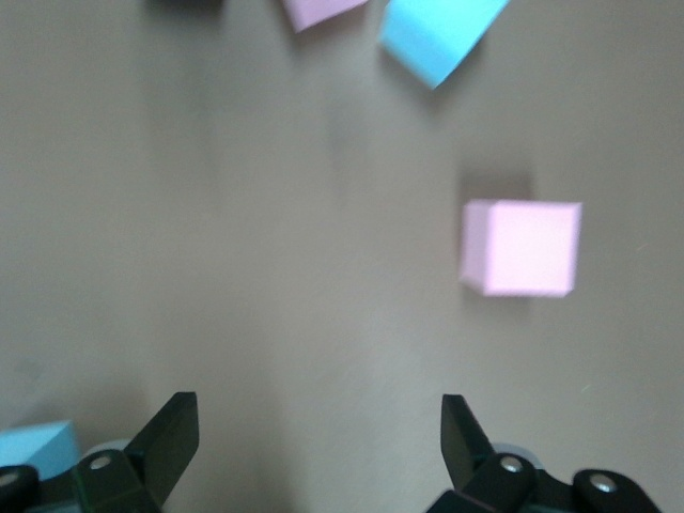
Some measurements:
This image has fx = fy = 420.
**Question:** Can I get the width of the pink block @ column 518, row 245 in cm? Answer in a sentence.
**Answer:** The real-world width of the pink block @ column 518, row 245 is close to 8.4 centimeters.

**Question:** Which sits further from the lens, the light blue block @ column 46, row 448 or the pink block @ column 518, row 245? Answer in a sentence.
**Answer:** Seen from the camera, of the pink block @ column 518, row 245 and the light blue block @ column 46, row 448 the further one is the light blue block.

